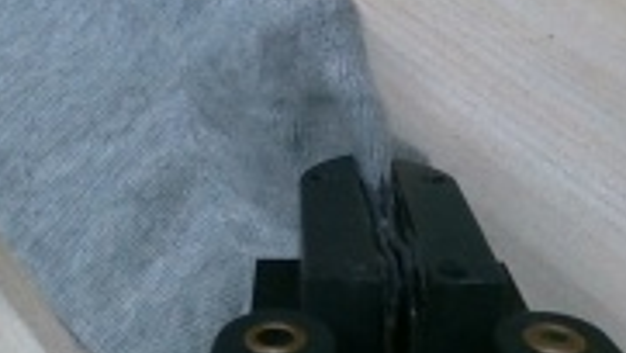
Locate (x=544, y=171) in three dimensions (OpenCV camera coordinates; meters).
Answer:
(0.045, -0.001, 0.148)

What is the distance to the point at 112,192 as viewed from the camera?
143 mm

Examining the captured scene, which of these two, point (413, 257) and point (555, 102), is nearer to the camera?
point (413, 257)

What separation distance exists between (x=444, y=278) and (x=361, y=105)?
0.038 meters

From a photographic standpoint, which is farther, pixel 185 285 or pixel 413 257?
pixel 185 285

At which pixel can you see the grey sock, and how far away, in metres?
(95, 122), 0.155 metres

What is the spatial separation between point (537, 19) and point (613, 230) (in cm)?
5.0

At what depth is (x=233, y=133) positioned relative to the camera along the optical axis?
0.133 metres

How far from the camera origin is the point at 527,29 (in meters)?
0.162

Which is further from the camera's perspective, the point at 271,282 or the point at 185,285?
the point at 185,285

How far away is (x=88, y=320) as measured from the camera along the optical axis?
0.134 metres

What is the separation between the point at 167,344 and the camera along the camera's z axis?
12.4 cm

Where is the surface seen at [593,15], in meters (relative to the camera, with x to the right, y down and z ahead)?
(0.060, -0.034, 0.160)

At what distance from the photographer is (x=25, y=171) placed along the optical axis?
15.4cm

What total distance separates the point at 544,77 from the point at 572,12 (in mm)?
18

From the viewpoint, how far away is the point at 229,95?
133mm

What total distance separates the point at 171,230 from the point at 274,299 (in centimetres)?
5.7

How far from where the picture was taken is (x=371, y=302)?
0.077m
